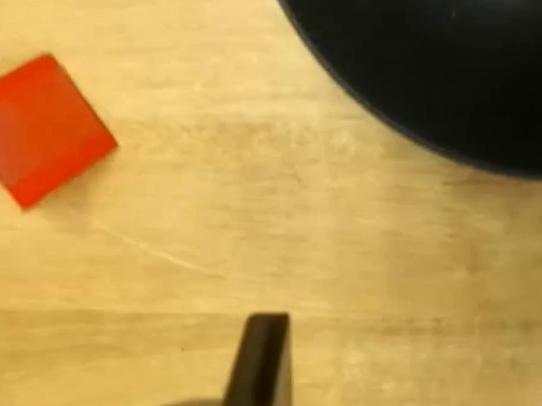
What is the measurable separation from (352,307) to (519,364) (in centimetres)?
6.7

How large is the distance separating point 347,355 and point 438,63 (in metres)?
0.129

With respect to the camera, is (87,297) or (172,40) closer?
(172,40)

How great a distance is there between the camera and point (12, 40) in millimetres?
330

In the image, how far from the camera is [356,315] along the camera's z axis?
334 millimetres

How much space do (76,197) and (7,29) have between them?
0.207 feet

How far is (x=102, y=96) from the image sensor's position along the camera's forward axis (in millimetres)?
329

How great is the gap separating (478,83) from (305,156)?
3.10 inches

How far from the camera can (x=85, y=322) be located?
360mm

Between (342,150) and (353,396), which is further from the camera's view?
(353,396)

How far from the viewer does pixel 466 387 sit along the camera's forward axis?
0.333m

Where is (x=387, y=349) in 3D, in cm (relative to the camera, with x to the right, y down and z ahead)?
(4.5, 5.6, 33.5)

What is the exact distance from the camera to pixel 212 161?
12.89 inches

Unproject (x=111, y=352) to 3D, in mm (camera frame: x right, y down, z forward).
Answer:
(-63, 60, 362)

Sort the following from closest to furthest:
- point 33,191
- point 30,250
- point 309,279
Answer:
point 33,191, point 309,279, point 30,250

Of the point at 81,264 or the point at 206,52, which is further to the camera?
the point at 81,264

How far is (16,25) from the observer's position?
32.8 cm

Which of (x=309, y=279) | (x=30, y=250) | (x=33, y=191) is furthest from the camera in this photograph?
(x=30, y=250)

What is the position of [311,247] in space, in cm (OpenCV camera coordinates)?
(1.5, 1.6, 32.9)

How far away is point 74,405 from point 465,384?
0.161 metres

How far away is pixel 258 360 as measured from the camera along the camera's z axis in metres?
0.135

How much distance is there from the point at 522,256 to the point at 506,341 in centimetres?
3.5

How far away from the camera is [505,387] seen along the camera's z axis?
0.329 meters
